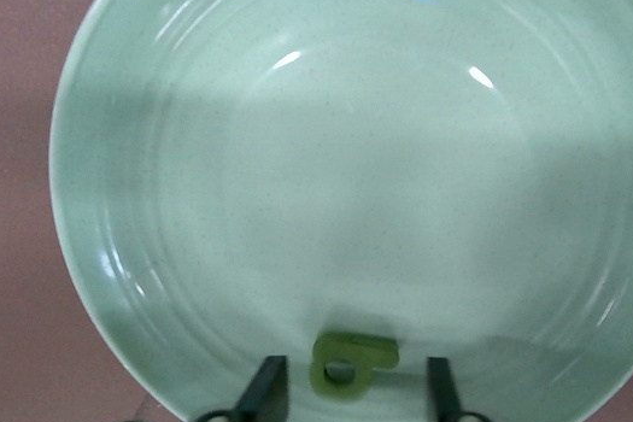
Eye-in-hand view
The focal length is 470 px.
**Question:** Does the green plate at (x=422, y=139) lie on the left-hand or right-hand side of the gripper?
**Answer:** Right

